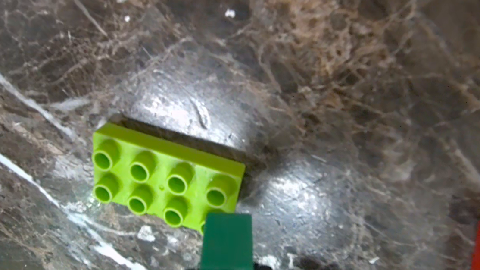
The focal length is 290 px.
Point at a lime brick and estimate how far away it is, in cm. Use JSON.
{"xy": [169, 180], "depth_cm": 11.5}
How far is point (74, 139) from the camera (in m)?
0.14
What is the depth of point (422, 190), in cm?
10.7
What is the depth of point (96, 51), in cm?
11.6
